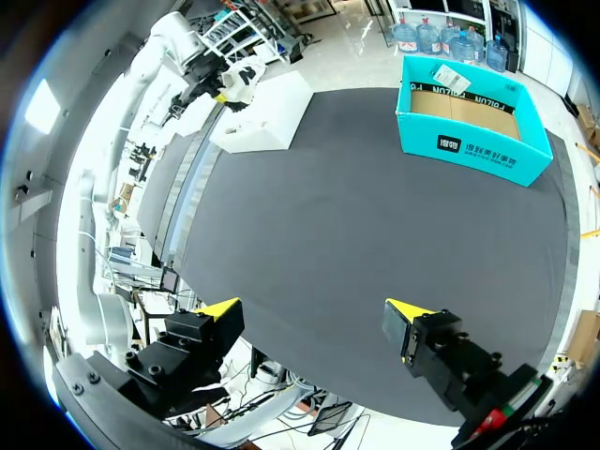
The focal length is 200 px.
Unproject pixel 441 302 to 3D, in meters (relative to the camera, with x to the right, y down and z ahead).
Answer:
(0.284, 0.160, 0.354)

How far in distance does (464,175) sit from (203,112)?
167.7cm

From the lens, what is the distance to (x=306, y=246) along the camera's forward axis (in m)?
0.538

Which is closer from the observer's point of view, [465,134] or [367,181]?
[465,134]

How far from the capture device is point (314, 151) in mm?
605

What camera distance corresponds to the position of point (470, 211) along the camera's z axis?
36.2cm

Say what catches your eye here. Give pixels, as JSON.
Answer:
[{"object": "white box", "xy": [266, 117]}, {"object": "teal box", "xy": [474, 142]}]

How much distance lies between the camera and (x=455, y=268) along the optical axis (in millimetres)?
355

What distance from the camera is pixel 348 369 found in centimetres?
40.3

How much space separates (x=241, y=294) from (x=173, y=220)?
2.893 feet

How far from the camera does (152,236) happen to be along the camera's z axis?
1202 mm

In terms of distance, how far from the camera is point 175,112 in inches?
92.83

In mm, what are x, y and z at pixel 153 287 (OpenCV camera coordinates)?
(-1869, 658, 1653)

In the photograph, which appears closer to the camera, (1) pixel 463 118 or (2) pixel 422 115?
(2) pixel 422 115

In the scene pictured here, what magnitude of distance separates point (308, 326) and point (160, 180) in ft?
6.083

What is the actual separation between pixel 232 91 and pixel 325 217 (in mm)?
495

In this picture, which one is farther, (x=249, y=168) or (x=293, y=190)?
(x=249, y=168)

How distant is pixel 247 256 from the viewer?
2.066 ft
